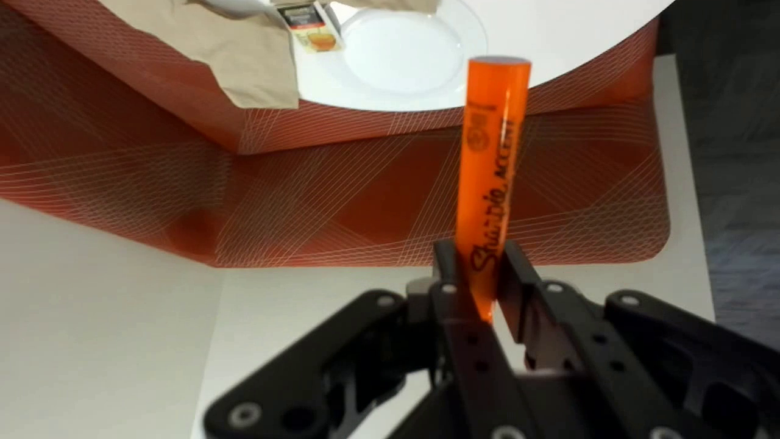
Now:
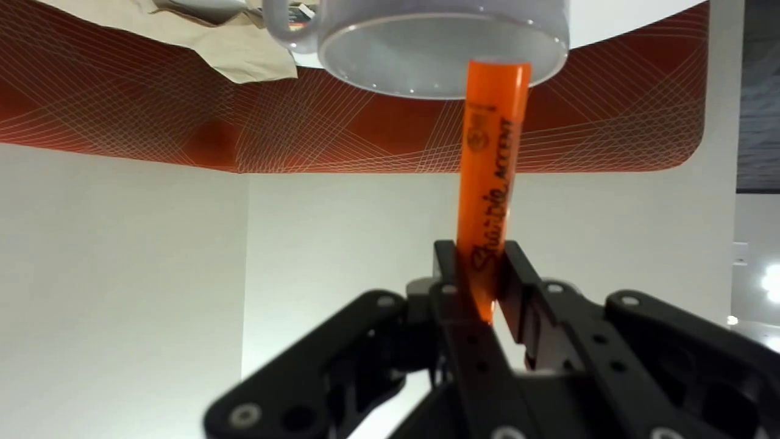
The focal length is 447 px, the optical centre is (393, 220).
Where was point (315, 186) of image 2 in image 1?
[293, 284]
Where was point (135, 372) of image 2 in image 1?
out of view
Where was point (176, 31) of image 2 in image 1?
[197, 38]
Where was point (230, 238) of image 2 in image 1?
[194, 338]
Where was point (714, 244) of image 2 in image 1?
hidden
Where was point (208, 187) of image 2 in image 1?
[182, 278]
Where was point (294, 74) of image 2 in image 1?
[295, 107]
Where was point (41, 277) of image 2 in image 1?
out of view
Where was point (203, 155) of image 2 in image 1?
[183, 240]
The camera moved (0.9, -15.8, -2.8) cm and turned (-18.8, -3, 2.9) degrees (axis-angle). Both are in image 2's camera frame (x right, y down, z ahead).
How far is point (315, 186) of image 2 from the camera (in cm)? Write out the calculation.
Same point in image 1: (293, 284)
Lens distortion: small
Corrected for the turn = (293, 284) rotated by (18.8, 3, -2.9) degrees = (317, 140)
Parallax in y = 140 − 186 = -46 px
Pixels from centre = 140 − 220 = -80 px
Depth = (focal length × move down − pixels from centre × move ahead) / parallax = (447 × (-15.8) − (-80) × (-2.8)) / (-46) = (-7062.6 − 224) / (-46) = -7286.6 / (-46) = 158.4 cm
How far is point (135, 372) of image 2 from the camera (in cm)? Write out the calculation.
Same point in image 1: out of view, so can't triangulate
Estimated depth ≈ 142.2 cm
